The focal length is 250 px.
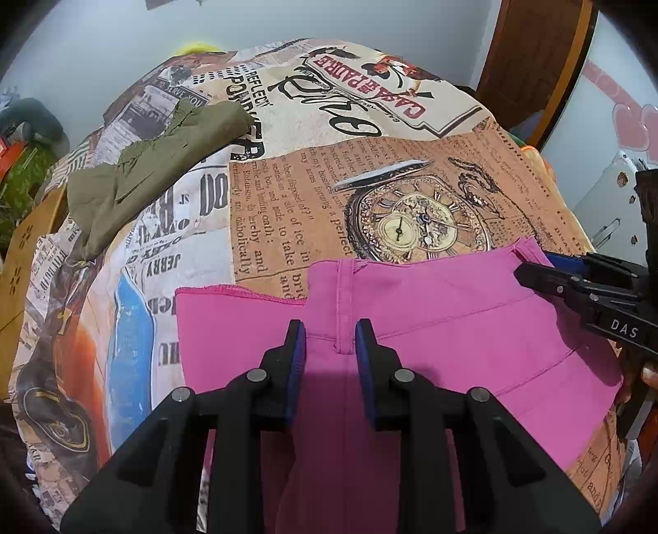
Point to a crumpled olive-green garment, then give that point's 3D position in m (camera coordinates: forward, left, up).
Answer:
[152, 164], at (0.234, 0.216, 0.121)

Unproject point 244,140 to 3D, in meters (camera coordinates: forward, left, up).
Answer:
(0.252, 0.097, 0.141)

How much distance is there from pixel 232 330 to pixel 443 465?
10.9 cm

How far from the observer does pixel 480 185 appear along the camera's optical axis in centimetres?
24.7

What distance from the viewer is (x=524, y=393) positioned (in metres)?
0.096

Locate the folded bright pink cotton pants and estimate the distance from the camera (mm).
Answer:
(432, 329), 124 mm

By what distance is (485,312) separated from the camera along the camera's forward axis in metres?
0.130

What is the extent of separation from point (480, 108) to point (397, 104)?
15.9 cm

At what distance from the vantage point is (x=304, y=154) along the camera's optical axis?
25.9 cm

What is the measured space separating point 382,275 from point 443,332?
0.048 meters

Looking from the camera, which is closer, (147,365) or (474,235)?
(147,365)

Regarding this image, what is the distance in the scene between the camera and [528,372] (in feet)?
0.339

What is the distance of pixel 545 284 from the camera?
126 millimetres

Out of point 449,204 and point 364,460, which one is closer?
point 364,460

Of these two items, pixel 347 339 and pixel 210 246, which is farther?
pixel 210 246

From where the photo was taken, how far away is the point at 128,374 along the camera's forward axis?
112mm

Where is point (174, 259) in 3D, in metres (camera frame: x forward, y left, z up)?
(0.163, 0.116, 0.004)

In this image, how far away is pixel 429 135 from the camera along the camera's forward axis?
0.989 feet

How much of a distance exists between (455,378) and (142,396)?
0.175m
